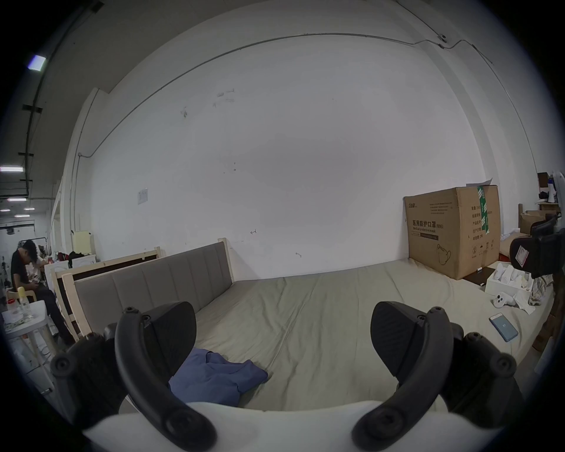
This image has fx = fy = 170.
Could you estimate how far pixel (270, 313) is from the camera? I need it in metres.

0.74 m

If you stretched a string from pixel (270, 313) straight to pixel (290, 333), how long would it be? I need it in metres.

0.20 m

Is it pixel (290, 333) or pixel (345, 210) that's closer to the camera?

Pixel (290, 333)

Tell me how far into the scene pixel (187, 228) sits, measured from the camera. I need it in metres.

1.42 m

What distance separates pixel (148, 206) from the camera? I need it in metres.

1.51 m

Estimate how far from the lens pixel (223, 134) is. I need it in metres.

1.33 m

